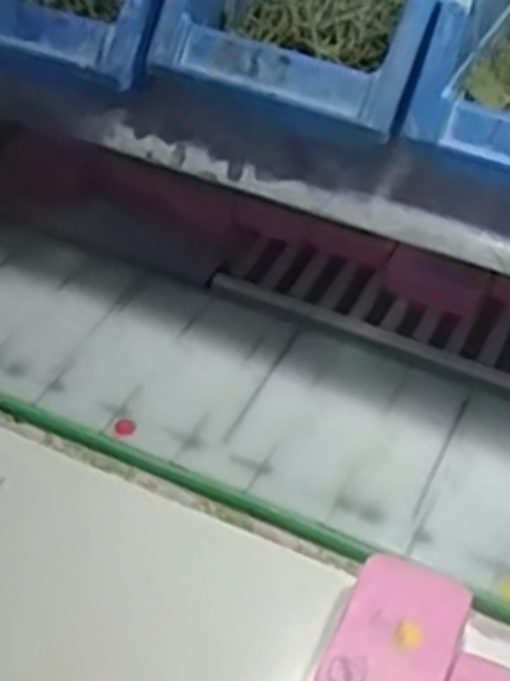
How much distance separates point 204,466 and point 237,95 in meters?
0.177

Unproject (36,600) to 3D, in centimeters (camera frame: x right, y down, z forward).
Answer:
(-9.4, 11.1, 44.7)

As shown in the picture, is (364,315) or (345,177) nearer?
(345,177)

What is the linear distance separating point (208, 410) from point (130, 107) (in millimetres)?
155

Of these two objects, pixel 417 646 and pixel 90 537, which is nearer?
pixel 417 646

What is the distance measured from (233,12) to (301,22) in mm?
39

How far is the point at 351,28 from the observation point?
0.514 meters

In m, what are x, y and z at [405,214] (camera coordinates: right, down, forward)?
(0.068, -0.057, 0.466)

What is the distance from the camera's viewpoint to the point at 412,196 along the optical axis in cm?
47.3

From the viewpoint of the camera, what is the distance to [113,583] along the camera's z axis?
452mm

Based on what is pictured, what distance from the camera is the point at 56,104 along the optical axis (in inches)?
20.41

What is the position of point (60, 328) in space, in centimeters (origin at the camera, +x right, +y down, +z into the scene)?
(-10.2, -0.6, 54.4)

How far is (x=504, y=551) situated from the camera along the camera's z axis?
45.5cm

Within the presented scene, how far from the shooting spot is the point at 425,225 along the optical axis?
0.461 meters

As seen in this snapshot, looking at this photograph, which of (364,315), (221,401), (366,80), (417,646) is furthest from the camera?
(364,315)

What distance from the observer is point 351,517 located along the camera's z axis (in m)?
0.466

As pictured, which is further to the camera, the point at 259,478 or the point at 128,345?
the point at 128,345

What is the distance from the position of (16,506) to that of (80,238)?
0.603 feet

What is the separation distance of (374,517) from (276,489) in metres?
0.047

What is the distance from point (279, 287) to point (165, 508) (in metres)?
0.167

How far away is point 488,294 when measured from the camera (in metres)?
0.580

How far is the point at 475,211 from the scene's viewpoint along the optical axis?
0.468 metres

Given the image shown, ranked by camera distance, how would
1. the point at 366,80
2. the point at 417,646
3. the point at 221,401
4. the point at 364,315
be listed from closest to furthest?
the point at 417,646
the point at 366,80
the point at 221,401
the point at 364,315
